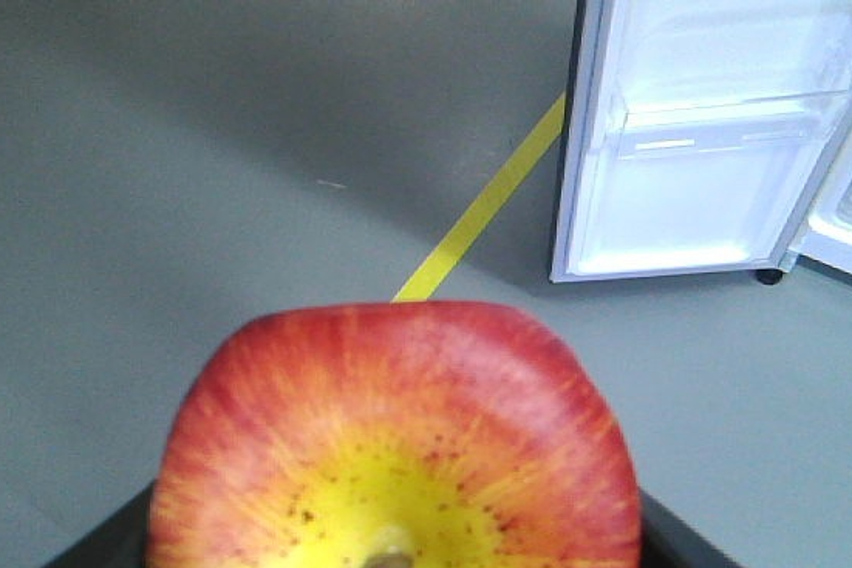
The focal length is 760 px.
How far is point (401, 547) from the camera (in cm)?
10.2
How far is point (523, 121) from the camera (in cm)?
162.5
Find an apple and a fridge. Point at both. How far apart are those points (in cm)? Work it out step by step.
Apple: pixel (393, 556), depth ≈ 10.1 cm
Fridge: pixel (730, 143), depth ≈ 102.0 cm
Offset across the image ≈ 53.0 cm
Depth offset = 102.0 - 10.1 = 91.9 cm
Distance = √(offset across the image² + depth offset²) = √(53.0² + 91.9²) = 106.1 cm
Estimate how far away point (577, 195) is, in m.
1.123
